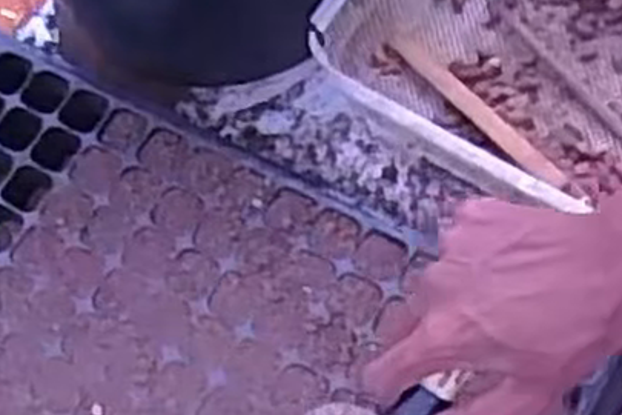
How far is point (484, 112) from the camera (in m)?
0.76
